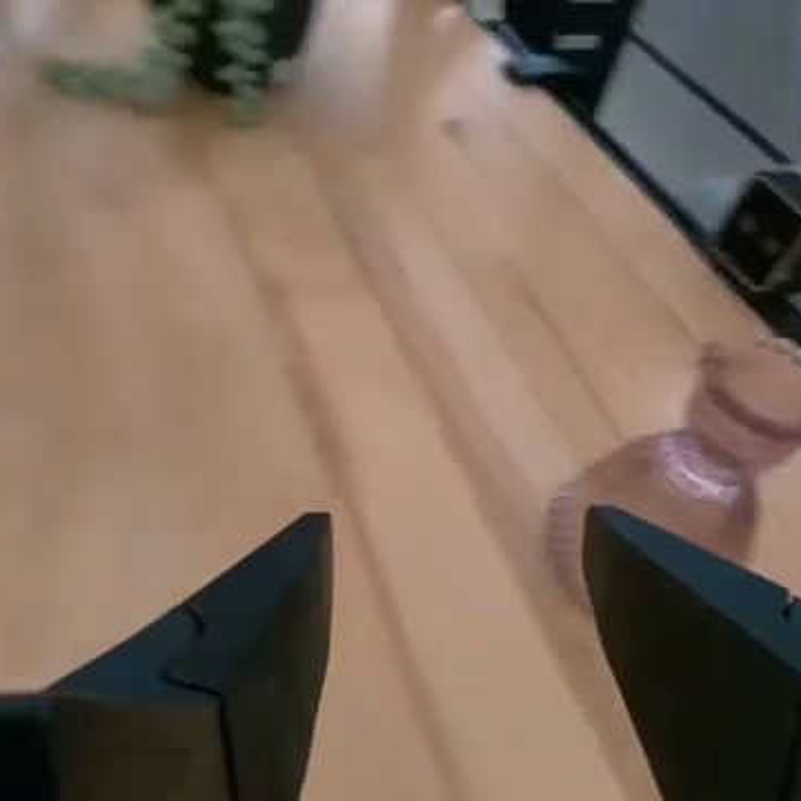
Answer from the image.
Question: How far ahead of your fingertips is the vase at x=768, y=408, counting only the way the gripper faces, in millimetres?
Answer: Approx. 76 millimetres

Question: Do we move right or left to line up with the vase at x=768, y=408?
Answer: Right

